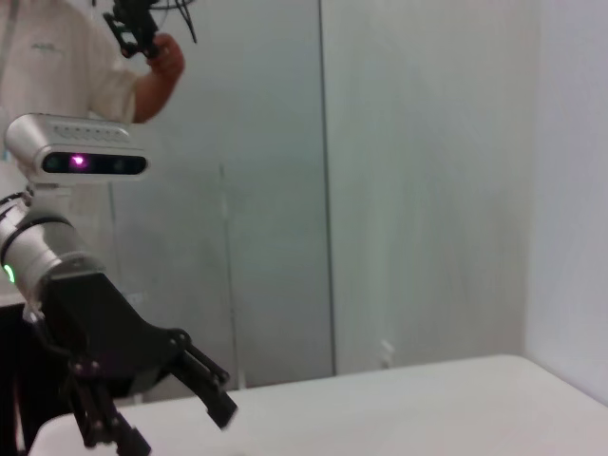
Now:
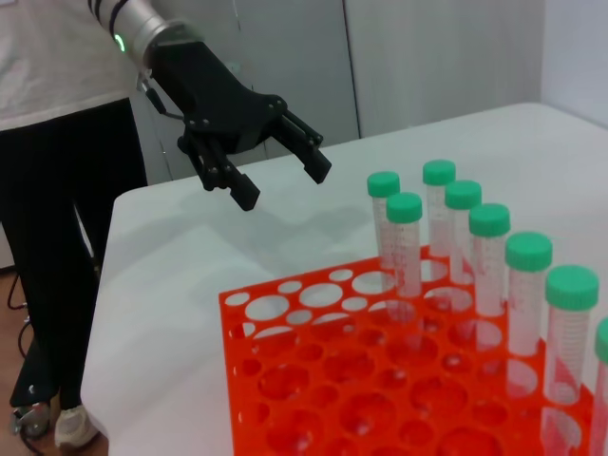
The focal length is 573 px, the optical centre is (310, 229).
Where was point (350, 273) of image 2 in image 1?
out of view
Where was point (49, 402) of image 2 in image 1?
out of view
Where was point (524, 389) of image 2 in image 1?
out of view
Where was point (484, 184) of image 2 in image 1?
out of view
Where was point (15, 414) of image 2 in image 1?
out of view
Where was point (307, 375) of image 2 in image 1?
out of view
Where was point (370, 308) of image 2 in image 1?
out of view
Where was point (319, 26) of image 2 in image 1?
[306, 239]
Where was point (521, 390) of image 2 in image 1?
out of view
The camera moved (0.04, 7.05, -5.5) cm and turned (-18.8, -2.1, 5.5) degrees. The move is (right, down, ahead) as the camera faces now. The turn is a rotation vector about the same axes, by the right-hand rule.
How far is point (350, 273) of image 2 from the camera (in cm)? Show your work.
In image 1: out of view, so can't triangulate
Depth ≈ 39.8 cm
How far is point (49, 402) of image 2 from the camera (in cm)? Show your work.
In image 1: out of view, so can't triangulate
Depth ≈ 140.8 cm
